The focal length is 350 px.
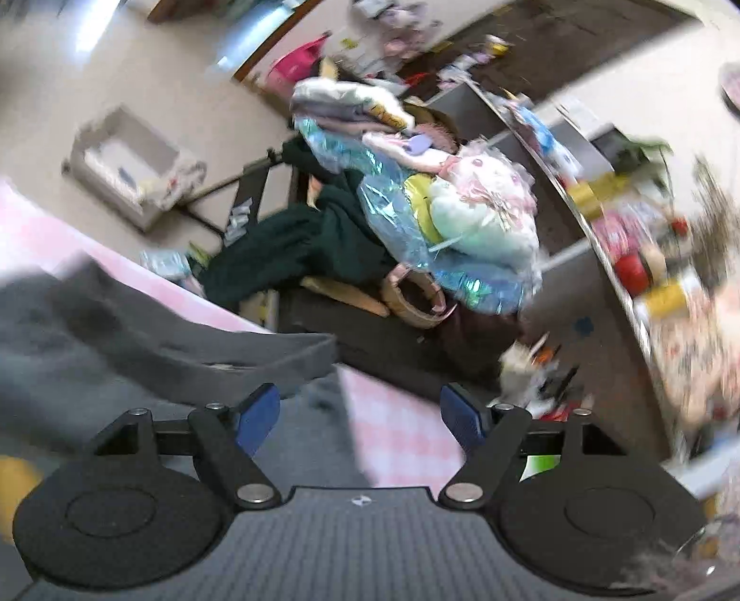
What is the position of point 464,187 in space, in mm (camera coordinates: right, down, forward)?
(118, -140, 415)

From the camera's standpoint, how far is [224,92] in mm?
1664

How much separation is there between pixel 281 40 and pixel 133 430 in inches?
87.36

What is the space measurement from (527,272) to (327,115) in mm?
342

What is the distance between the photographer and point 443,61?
1589mm

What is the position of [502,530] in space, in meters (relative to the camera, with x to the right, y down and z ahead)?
(0.021, 0.036, 0.045)

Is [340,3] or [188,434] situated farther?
[340,3]

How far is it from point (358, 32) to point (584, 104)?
1.39 m

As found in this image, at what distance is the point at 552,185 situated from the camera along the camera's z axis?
0.61 metres

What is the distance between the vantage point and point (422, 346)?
0.41m

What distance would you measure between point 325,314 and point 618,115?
1.05 metres

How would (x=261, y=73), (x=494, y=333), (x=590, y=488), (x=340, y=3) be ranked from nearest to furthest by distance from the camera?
1. (x=590, y=488)
2. (x=494, y=333)
3. (x=340, y=3)
4. (x=261, y=73)

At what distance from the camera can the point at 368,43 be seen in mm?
1679

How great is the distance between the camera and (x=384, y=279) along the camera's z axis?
392 mm

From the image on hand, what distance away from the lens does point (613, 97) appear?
791mm

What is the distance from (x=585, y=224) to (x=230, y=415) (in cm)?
61.2

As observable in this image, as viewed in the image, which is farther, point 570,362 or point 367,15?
point 367,15

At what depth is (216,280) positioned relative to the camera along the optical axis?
13.93 inches

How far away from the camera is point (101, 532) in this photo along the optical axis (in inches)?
1.37

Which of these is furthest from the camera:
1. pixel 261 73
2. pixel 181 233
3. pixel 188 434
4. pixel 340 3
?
pixel 261 73

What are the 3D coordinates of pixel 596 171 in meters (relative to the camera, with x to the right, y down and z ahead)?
(0.578, -0.328, 0.732)

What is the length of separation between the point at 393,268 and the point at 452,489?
0.34 metres
